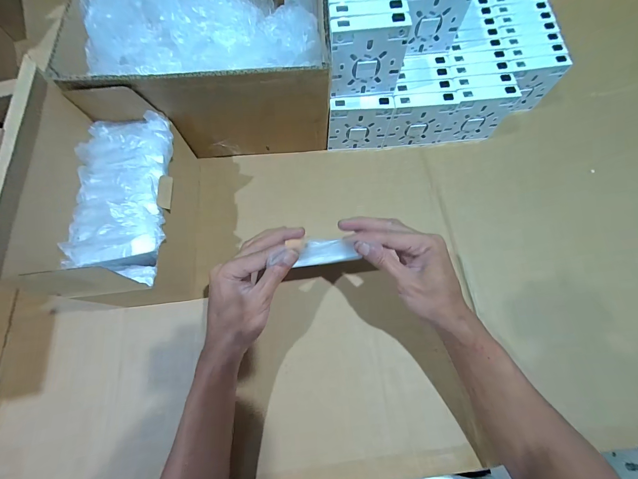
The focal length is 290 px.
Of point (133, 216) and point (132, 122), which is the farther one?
point (132, 122)

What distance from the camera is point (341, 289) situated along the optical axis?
38.7cm

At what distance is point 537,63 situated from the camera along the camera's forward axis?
403mm

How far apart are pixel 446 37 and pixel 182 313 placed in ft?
1.665

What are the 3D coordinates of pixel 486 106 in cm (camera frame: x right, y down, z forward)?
(23.2, -18.4, 39.8)

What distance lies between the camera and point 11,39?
49.4cm

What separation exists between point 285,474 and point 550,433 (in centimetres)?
26.7

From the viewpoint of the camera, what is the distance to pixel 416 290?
276 millimetres

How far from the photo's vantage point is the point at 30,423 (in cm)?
32.6

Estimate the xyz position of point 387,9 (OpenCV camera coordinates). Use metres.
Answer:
(0.074, -0.246, 0.307)

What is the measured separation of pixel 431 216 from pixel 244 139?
11.72 inches

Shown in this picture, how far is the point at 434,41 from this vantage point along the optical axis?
38.8 cm

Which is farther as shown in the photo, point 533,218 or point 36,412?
point 533,218

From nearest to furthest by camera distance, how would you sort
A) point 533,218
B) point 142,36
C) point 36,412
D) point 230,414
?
1. point 230,414
2. point 36,412
3. point 142,36
4. point 533,218

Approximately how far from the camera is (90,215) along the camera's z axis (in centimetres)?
30.7

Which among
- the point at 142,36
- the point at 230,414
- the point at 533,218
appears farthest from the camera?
the point at 533,218

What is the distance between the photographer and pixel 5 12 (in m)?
0.474

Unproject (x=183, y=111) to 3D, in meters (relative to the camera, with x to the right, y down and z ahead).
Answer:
(-0.169, -0.160, 0.358)

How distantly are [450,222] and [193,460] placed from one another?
16.21 inches

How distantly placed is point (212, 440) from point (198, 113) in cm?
36.6

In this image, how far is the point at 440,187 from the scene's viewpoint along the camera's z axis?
17.32 inches

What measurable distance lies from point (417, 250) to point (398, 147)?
238mm

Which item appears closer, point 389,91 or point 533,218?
point 389,91
